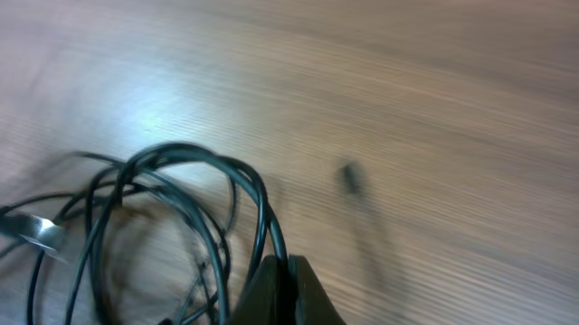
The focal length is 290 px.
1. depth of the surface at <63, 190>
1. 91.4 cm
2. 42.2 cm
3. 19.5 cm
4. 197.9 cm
3
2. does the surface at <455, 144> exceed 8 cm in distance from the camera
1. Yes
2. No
1
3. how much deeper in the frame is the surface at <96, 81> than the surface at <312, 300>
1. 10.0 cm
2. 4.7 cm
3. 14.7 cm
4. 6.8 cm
3
